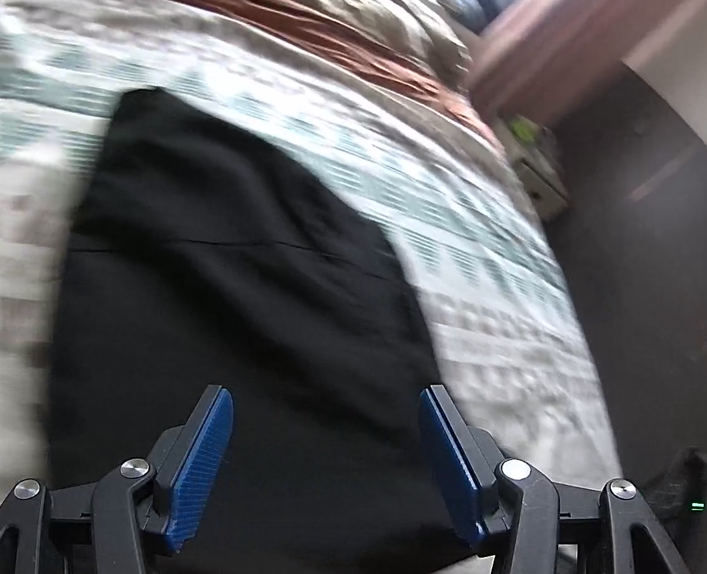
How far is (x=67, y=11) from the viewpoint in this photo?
0.318m

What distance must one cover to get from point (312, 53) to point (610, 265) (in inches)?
55.69

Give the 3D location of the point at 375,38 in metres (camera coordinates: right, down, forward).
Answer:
(0.063, -0.577, 0.773)

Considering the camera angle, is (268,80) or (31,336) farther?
(268,80)

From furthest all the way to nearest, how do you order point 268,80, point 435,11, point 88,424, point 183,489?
point 435,11, point 268,80, point 88,424, point 183,489

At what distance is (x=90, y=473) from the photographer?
14.3 cm

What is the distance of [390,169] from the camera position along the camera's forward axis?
1.825ft

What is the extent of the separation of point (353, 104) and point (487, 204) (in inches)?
12.49

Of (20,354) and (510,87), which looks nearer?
(20,354)

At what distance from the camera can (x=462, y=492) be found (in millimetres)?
76

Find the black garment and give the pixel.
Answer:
(231, 307)

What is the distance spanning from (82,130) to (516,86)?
164.4cm

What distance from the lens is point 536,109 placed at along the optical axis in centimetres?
154.1

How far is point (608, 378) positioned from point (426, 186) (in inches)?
49.35

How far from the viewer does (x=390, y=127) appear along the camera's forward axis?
2.056 ft

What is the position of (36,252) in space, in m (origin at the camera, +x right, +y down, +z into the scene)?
(-0.214, -0.024, 0.200)

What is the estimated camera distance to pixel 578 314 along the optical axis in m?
1.451

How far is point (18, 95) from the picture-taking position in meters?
0.239
